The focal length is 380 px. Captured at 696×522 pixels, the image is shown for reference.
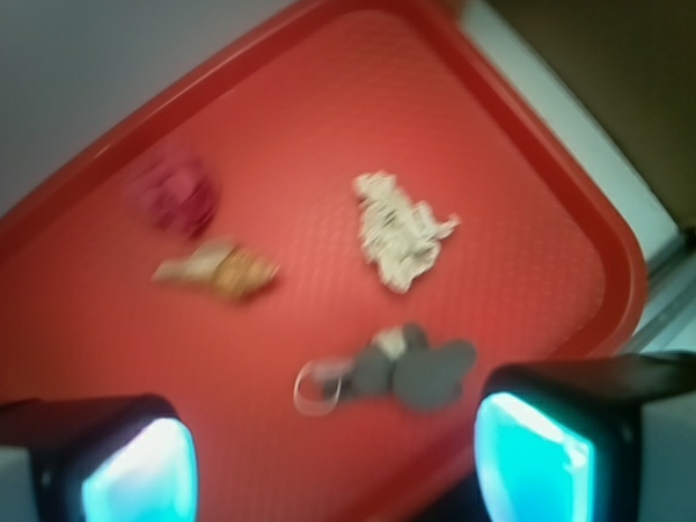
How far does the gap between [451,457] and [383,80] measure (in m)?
0.243

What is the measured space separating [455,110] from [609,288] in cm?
15.0

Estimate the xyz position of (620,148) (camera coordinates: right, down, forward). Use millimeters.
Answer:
(187, -77, 255)

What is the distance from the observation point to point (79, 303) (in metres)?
0.241

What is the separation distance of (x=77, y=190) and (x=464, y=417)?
11.49 inches

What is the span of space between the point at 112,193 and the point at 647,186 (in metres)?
0.367

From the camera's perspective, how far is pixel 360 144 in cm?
25.2

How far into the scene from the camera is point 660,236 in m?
0.247

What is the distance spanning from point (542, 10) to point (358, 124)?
0.461ft

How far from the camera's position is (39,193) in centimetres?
23.9

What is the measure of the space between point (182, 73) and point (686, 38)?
0.298m

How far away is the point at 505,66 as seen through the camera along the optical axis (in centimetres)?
26.4

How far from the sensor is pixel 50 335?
0.238 meters

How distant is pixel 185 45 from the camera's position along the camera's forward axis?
24.6cm

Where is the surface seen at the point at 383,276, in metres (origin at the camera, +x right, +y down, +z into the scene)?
(0.021, 0.009, 0.219)

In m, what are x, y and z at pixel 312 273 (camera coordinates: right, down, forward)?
(-0.022, 0.008, 0.240)

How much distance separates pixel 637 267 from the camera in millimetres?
223

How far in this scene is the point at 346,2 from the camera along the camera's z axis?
25.8 centimetres
